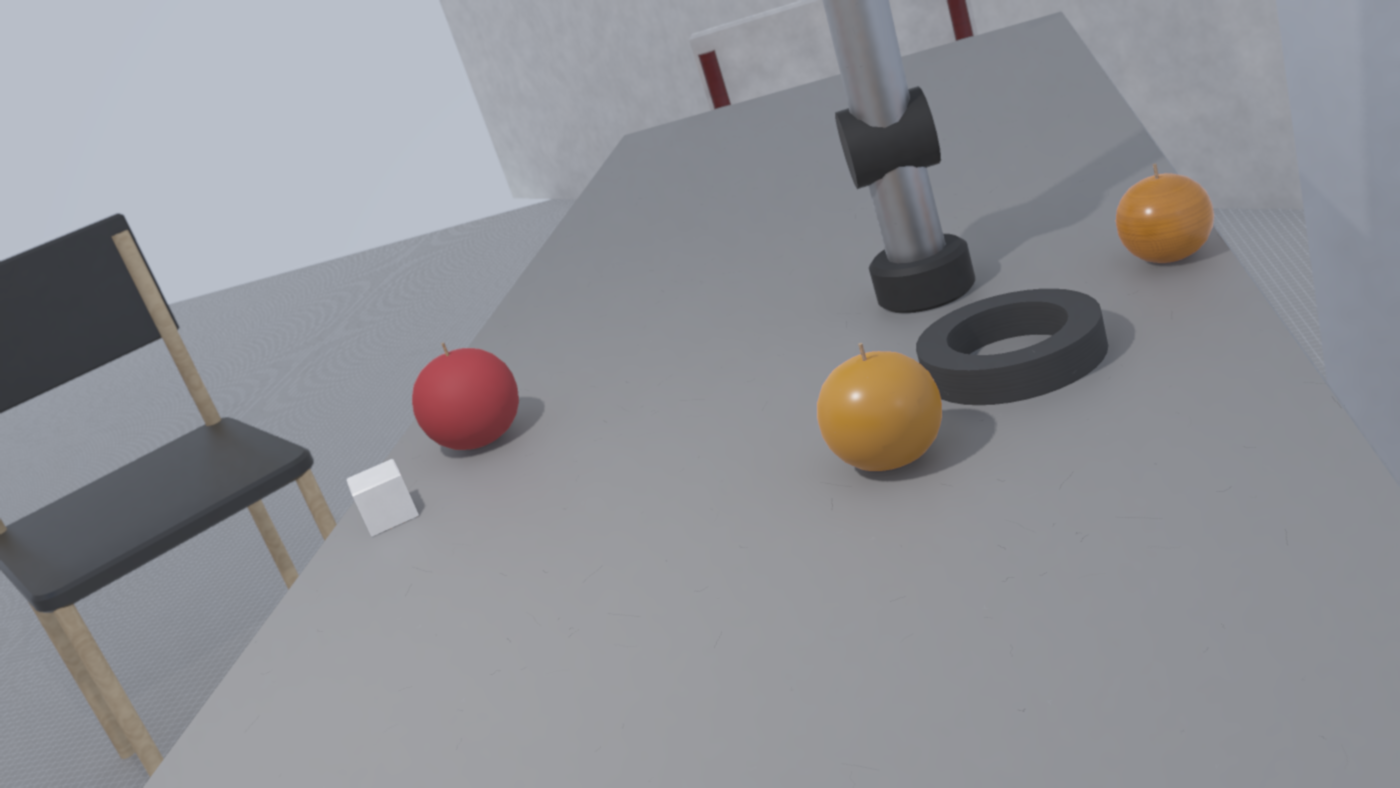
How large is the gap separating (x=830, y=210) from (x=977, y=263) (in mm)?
273

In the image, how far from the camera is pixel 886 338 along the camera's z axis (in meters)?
0.93

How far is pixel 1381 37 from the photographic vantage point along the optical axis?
1.35m

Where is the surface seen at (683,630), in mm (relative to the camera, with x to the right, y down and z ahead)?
(-8, 120, 664)

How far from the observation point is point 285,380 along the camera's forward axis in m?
4.11

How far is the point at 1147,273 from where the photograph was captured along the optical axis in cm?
89.1

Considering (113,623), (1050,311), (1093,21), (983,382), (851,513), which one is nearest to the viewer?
(851,513)

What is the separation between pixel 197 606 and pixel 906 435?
2.40 metres

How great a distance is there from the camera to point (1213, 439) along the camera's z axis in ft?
2.21

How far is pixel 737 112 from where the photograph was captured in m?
1.82

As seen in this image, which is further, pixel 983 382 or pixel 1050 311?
pixel 1050 311

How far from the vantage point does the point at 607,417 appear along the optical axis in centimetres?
95.3

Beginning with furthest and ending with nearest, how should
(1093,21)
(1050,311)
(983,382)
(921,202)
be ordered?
(1093,21), (921,202), (1050,311), (983,382)

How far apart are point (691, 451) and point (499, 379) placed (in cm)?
17.5

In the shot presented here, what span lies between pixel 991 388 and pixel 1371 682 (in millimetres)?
321

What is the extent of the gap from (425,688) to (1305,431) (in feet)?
1.54

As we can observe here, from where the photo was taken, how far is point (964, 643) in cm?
58.4

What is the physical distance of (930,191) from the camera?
0.94 meters

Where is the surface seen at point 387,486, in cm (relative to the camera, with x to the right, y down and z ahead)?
(-21.0, 6.2, 88.1)

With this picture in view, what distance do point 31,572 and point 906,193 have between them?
1.54 meters

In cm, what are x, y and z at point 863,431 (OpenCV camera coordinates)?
(8.9, 2.1, 71.7)

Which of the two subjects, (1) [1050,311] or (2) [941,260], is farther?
(2) [941,260]

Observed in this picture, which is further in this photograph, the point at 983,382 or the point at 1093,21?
the point at 1093,21
